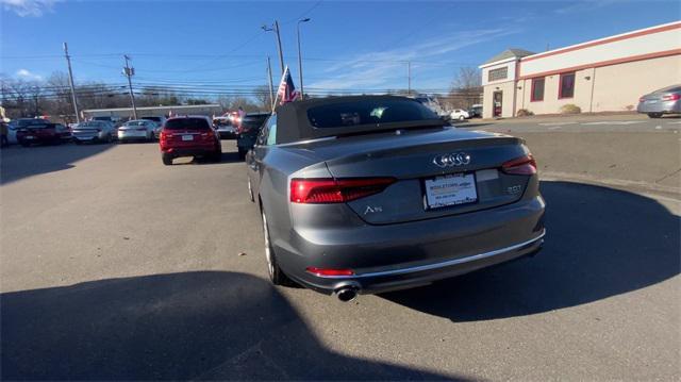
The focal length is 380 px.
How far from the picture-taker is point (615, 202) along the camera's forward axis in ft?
17.6

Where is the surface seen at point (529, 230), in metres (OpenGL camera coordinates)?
(1.33, -0.28, -2.70)

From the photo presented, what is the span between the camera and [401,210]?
7.75 ft

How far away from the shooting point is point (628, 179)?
657 centimetres

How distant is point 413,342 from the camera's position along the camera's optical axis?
2539 millimetres

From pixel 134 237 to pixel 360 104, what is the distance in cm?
346

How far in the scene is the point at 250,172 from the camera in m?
5.27

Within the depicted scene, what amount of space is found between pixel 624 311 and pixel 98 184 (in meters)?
10.3

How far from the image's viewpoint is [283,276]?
3.22 m

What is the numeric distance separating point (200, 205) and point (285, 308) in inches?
165

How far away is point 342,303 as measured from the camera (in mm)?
3078

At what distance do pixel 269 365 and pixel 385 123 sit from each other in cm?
217

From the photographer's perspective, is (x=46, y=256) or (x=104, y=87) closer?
(x=46, y=256)

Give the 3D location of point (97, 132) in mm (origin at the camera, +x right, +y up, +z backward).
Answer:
(-15052, 3623, -23641)

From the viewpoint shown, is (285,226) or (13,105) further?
(13,105)

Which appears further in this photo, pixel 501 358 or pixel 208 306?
pixel 208 306

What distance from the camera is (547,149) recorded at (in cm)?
953

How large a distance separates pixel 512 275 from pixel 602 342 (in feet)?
3.26

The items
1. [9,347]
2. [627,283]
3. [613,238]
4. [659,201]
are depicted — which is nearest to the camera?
[9,347]

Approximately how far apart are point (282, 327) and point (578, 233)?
3.47 metres

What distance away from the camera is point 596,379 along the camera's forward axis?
2111 mm

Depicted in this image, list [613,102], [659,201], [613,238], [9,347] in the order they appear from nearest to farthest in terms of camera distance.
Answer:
[9,347] → [613,238] → [659,201] → [613,102]

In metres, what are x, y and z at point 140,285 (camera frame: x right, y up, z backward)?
(-1.86, -0.88, -3.56)
